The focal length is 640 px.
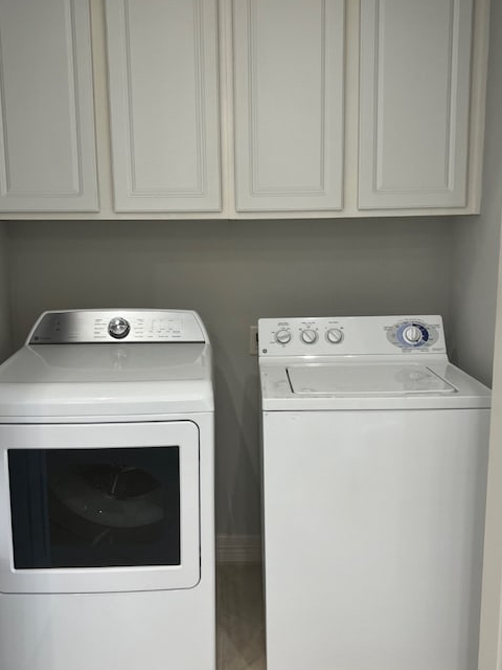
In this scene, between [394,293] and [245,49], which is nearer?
[245,49]

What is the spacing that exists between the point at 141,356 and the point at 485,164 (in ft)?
4.10

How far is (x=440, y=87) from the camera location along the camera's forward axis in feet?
6.66

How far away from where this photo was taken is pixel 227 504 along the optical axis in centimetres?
262

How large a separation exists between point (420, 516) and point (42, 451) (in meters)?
1.05

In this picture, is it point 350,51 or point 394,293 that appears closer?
point 350,51

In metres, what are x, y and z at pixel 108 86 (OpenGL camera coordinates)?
(-0.45, 0.78, -2.03)

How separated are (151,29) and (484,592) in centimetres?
184

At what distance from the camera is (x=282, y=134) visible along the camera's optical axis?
81.5 inches

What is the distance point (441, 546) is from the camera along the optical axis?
1822 millimetres

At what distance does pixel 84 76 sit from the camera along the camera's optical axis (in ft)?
6.60

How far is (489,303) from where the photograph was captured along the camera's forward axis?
79.9 inches

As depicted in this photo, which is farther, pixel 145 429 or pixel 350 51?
pixel 350 51

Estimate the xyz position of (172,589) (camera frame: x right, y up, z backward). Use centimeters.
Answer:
(-22, -70, -179)

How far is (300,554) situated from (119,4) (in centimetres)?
172

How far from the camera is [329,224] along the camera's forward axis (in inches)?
96.3

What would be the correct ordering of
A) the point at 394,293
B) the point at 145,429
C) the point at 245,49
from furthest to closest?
the point at 394,293 → the point at 245,49 → the point at 145,429

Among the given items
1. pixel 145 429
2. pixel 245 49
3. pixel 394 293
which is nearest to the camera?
pixel 145 429

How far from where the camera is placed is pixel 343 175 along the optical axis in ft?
6.90

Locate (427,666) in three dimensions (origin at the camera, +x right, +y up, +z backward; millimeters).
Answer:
(517, -970, -1891)

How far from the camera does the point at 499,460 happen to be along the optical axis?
1.48 m

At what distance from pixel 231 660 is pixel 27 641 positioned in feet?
2.13

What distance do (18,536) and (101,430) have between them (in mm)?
385
